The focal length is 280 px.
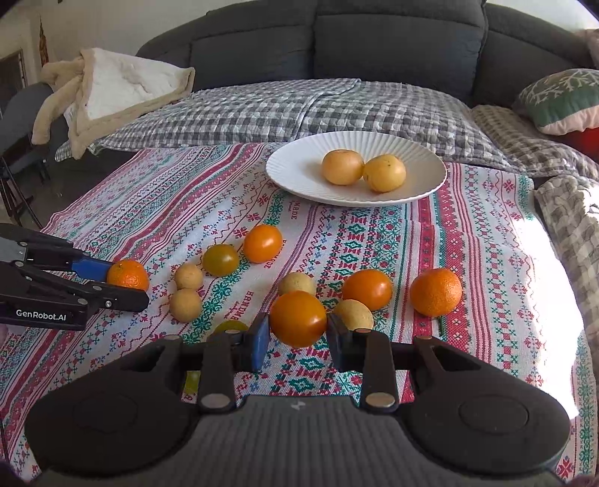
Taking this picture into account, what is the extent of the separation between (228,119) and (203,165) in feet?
0.46

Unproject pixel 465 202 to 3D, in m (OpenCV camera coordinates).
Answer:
(0.201, -0.061, 0.284)

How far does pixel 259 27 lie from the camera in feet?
2.71

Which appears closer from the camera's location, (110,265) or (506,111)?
(110,265)

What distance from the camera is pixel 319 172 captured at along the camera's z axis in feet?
1.13

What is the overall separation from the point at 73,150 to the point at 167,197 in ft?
2.64

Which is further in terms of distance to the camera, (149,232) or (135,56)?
(135,56)

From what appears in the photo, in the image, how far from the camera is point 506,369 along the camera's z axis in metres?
0.14

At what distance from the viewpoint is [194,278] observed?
8.65 inches

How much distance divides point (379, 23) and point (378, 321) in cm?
94.2

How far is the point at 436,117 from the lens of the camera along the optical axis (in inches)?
15.42

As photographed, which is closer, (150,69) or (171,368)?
(171,368)

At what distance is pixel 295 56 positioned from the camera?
827 mm

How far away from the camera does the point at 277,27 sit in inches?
31.72

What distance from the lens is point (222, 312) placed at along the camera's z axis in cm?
20.9

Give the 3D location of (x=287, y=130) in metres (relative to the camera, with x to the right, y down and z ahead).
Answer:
(-0.016, -0.217, 0.453)

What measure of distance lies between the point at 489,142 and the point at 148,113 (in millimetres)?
1035

